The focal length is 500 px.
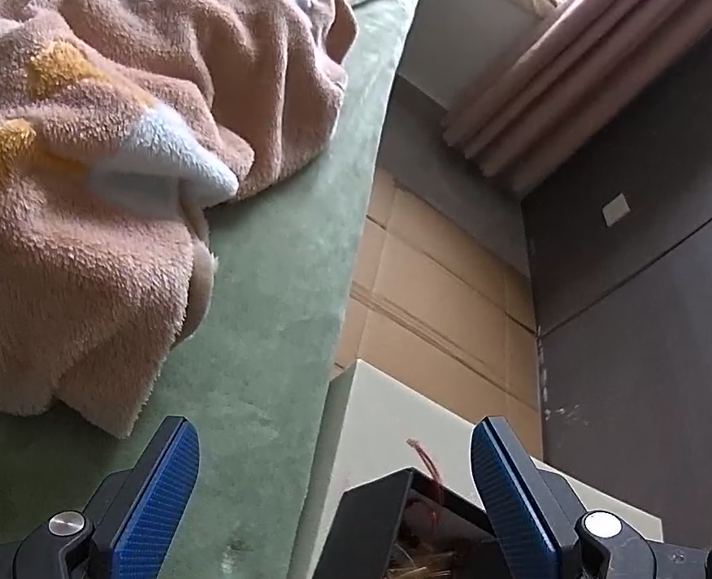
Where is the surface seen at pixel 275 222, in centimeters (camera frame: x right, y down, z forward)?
(-5.7, -4.8, 35.2)

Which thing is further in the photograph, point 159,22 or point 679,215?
point 679,215

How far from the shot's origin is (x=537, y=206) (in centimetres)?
173.4

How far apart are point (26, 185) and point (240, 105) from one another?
0.674 ft

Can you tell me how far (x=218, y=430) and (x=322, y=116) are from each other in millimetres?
266

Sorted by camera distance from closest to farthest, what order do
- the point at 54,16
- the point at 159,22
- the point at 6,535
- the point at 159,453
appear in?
the point at 159,453
the point at 6,535
the point at 54,16
the point at 159,22

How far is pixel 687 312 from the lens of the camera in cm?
94.5

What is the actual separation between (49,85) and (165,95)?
0.282 feet

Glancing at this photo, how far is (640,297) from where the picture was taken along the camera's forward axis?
1.10 meters

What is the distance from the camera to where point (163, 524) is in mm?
89

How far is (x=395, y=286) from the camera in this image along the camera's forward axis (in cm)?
113.5

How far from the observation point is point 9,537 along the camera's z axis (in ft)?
0.51

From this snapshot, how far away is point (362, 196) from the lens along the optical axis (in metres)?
0.45

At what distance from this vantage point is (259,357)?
284 millimetres

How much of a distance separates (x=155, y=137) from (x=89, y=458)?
0.15m

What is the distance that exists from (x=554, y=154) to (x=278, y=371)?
1588mm

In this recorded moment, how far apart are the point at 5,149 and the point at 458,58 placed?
1650mm

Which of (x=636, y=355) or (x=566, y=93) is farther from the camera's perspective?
(x=566, y=93)

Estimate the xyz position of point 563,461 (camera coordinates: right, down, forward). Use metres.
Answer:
(0.486, 0.397, 1.046)

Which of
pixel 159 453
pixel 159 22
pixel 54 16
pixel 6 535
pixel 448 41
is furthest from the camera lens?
pixel 448 41

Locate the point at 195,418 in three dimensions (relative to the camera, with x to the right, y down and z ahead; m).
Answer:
(-0.081, 0.066, 0.240)

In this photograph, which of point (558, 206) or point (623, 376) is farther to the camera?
point (558, 206)

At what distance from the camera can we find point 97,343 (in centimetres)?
17.3
